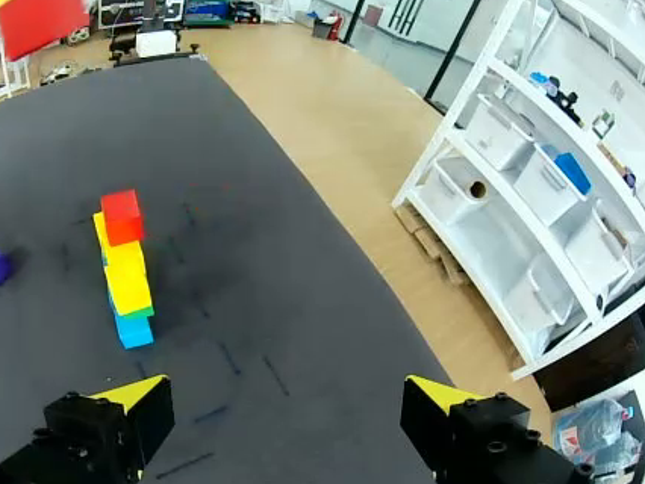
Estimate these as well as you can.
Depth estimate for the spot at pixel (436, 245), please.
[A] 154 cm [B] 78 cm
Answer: A
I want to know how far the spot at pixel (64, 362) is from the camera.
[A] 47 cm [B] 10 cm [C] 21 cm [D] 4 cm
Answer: C
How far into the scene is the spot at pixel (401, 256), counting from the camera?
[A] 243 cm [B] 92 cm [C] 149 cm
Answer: C
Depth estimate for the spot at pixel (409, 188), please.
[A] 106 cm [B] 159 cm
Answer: B
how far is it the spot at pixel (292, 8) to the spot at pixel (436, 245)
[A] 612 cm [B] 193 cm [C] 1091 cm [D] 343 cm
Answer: D
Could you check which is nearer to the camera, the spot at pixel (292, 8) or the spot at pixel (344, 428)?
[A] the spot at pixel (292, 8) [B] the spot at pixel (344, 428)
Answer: B
